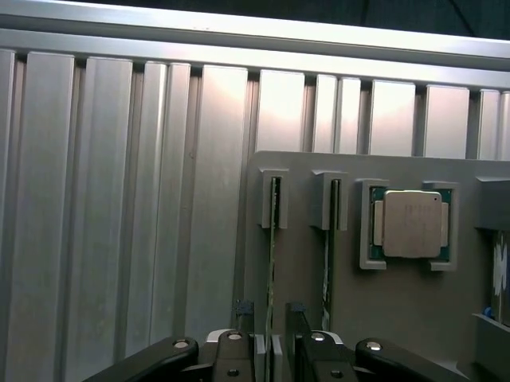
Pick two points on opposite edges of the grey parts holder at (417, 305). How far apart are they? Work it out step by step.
True size ≈ 17.2 cm
Edge pixels: (245, 250), (491, 262)
Apparent size = √((491 − 245)² + (262 − 250)²) = 246 px
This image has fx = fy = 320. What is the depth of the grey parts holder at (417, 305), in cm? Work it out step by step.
Depth = focal length × true size ÷ apparent size = 320 × 17.2 ÷ 246 = 22.4 cm
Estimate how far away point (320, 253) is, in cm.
21.1
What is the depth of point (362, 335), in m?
0.211
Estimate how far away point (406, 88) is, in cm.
22.2
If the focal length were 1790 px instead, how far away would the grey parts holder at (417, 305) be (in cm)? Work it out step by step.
Depth = focal length × true size ÷ apparent size = 1790 × 17.2 ÷ 246 = 125.2 cm
